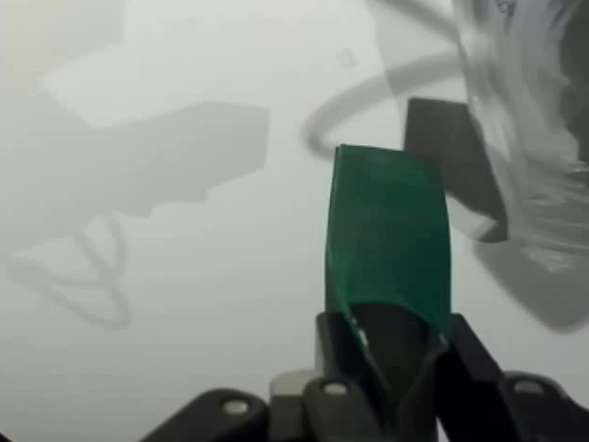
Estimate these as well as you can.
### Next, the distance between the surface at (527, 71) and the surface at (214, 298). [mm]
They're about 240 millimetres apart.

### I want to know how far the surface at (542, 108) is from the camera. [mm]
Somewhere near 358 millimetres.

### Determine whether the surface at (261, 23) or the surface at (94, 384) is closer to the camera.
It looks like the surface at (261, 23) is nearer.

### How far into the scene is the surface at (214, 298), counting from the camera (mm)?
About 467 millimetres.

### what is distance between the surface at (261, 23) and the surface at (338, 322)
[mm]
244 millimetres

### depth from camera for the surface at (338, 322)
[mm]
Around 157 millimetres.

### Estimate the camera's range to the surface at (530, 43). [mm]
342 millimetres from the camera.

